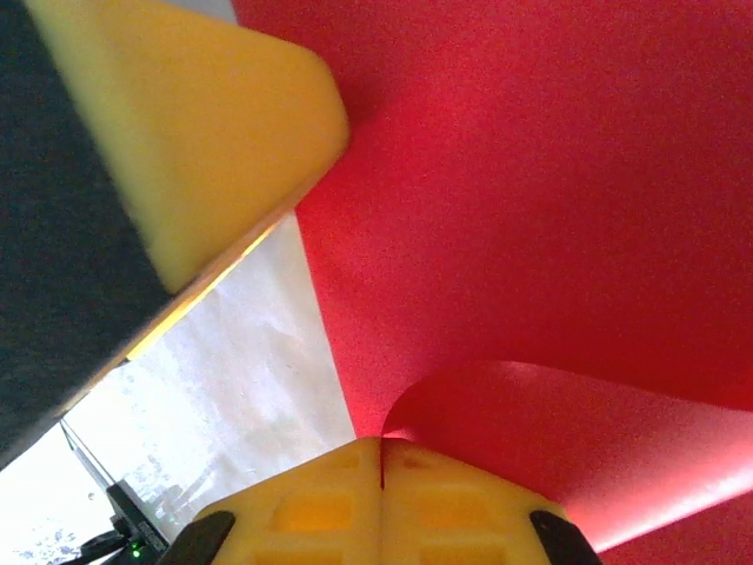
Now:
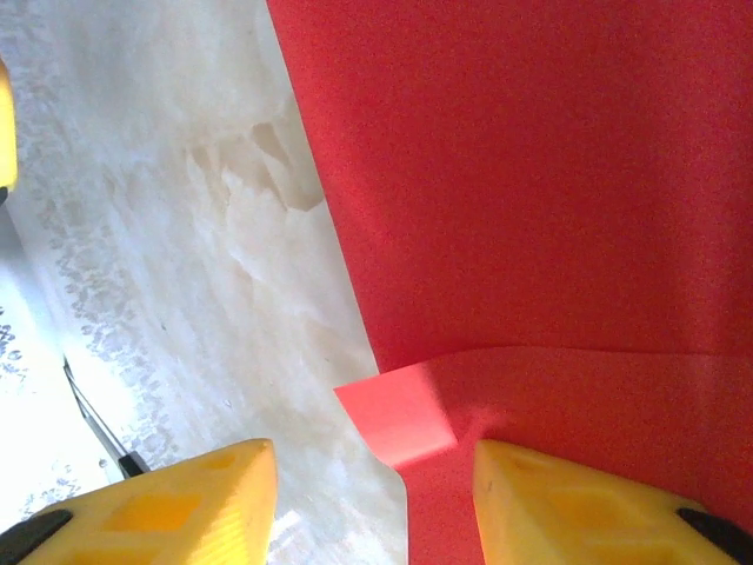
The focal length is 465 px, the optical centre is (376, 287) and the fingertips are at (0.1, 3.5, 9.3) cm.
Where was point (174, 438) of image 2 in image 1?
[164, 468]
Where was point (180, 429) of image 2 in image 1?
[169, 458]
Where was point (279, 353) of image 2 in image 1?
[247, 365]
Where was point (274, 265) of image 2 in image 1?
[238, 280]
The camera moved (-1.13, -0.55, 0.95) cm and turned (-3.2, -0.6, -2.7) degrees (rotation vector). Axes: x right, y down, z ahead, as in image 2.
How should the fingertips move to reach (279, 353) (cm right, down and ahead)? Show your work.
Same point in image 1: (247, 365)
Lens distortion: small
Corrected for the turn = (247, 365) rotated by (3.2, 0.6, 2.7) degrees = (250, 332)
Shift in x = 250 - 279 = -29 px
Pixels from centre = 250 - 376 = -126 px
Depth = (focal length * move right - pixels from centre * move ahead) / shift = (465 * (-1.13) - (-126) * 0.95) / (-29) = (-525.45 - (-119.7)) / (-29) = -405.75 / (-29) = 14.0 cm
Right of the camera = (x - centre x) * depth / focal length = (279 - 376) * 14.0 / 465 = -2.9 cm
Down from the camera = (y - centre y) * depth / focal length = (353 - 287) * 14.0 / 465 = 2.0 cm
From the fingertips = (right, down, depth) - fingertips = (-2.9, 2.0, 14.0) - (0.1, 3.5, 9.3) = (-3.0, -1.5, 4.7) cm
Is that point where the fingertips would close? no
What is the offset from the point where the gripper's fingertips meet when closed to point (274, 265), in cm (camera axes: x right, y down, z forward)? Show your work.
Same point in image 1: (238, 280)
Lens distortion: small
Corrected for the turn = (238, 280) rotated by (3.2, 0.6, 2.7) degrees = (244, 248)
Shift in x = 244 - 274 = -30 px
Pixels from centre = 244 - 376 = -132 px
Depth = (focal length * move right - pixels from centre * move ahead) / shift = (465 * (-1.13) - (-132) * 0.95) / (-30) = (-525.45 - (-125.4)) / (-30) = -400.05 / (-30) = 13.3 cm
Right of the camera = (x - centre x) * depth / focal length = (274 - 376) * 13.3 / 465 = -2.9 cm
Down from the camera = (y - centre y) * depth / focal length = (265 - 287) * 13.3 / 465 = -0.6 cm
From the fingertips = (right, down, depth) - fingertips = (-2.9, -0.6, 13.3) - (0.1, 3.5, 9.3) = (-3.0, -4.1, 4.0) cm
Is that point where the fingertips would close? no
